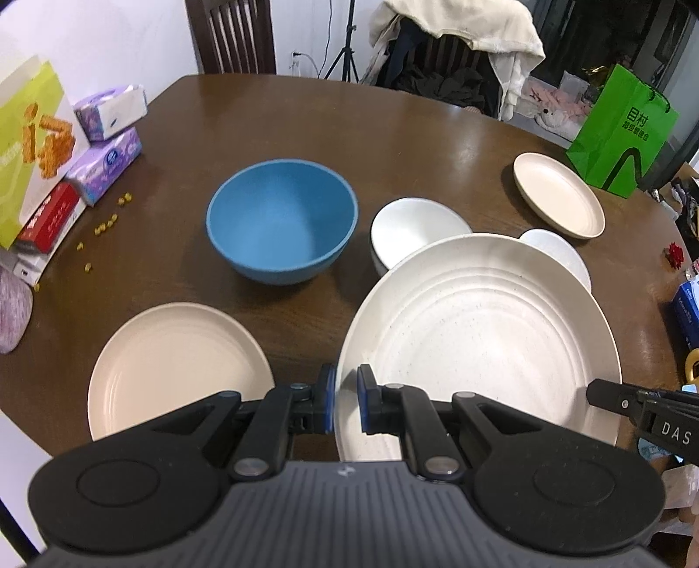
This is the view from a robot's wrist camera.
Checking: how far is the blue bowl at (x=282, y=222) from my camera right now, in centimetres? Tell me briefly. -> The blue bowl at (x=282, y=222) sits 37 cm from the camera.
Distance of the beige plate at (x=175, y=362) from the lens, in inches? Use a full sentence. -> In this image, the depth of the beige plate at (x=175, y=362) is roughly 11 in.
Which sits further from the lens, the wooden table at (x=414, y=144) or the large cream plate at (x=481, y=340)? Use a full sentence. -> From the camera's viewpoint, the farther of the large cream plate at (x=481, y=340) and the wooden table at (x=414, y=144) is the wooden table.
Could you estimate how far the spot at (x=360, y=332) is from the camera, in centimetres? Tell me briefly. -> The depth of the spot at (x=360, y=332) is 16 cm.
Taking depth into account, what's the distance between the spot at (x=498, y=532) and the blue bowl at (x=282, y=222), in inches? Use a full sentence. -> A straight line from the spot at (x=498, y=532) to the blue bowl at (x=282, y=222) would be 15 in long.
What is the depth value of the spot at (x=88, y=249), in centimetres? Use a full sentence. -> Looking through the camera, the spot at (x=88, y=249) is about 34 cm away.
